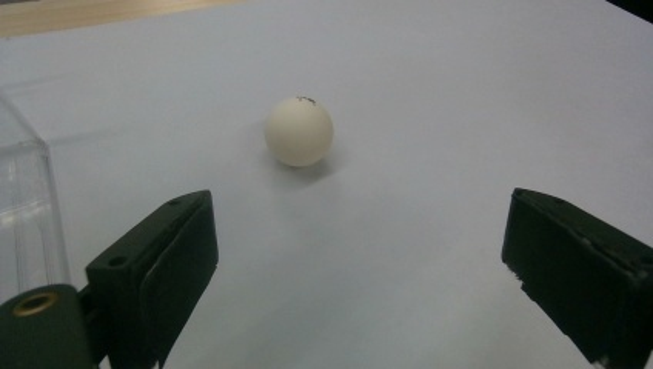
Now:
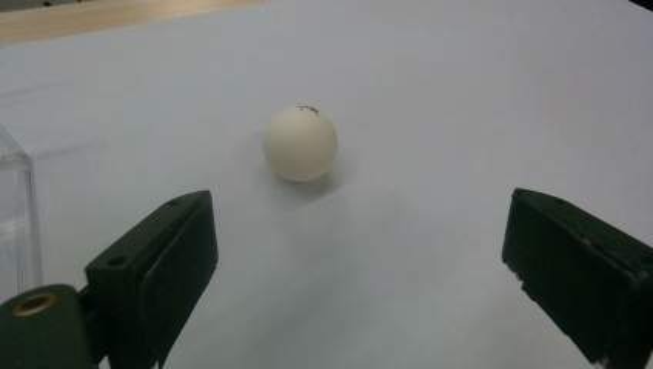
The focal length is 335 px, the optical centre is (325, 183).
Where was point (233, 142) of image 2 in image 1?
[235, 130]
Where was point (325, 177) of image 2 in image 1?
[322, 163]
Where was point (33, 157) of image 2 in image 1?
[48, 143]
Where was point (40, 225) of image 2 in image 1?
[60, 206]
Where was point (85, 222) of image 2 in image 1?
[101, 203]
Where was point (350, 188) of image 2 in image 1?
[344, 173]
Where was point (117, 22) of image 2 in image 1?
[120, 14]
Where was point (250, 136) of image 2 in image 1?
[251, 125]
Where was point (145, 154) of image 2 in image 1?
[154, 141]
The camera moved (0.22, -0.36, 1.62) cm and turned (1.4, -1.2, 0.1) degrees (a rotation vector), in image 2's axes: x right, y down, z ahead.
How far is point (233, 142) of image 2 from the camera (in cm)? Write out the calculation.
Same point in image 1: (235, 130)
Lens distortion: small
With the camera's turn undone = (235, 130) rotated by (-1.4, 1.2, -0.1) degrees = (243, 139)
Shift in x = 243 - 233 = 10 px
Pixels from centre = 243 - 325 = -82 px
Depth = (focal length * move right - pixels from centre * move ahead) / shift = (335 * 0.22 - (-82) * 1.62) / 10 = (73.7 - (-132.84)) / 10 = 206.54 / 10 = 20.7 cm
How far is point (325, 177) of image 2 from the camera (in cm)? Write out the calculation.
Same point in image 1: (322, 163)
Lens distortion: small
With the camera's turn undone = (322, 163) rotated by (-1.4, 1.2, -0.1) degrees = (329, 171)
Shift in y = 171 - 177 = -6 px, too small to triangulate
Depth by eye: about 19.0 cm
